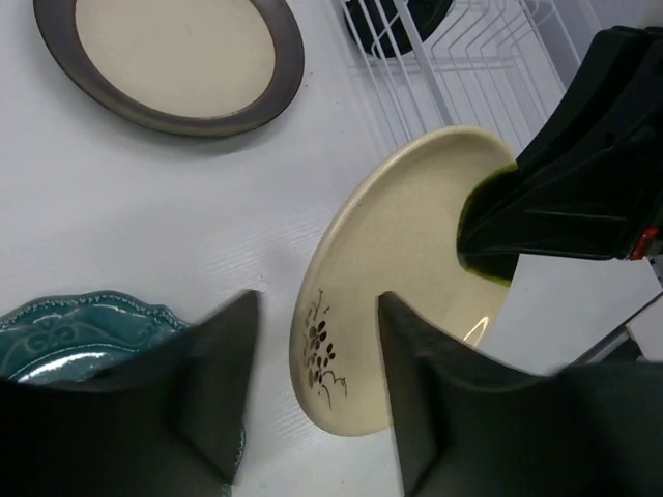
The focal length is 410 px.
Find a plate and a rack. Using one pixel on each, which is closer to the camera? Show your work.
Plate: at (390, 240), depth: about 18.0 cm
Rack: at (484, 71), depth: about 56.5 cm
Depths: 18.0 < 56.5
Closer: plate
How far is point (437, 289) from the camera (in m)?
0.215
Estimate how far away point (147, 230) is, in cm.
32.7
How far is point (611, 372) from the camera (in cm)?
3.3
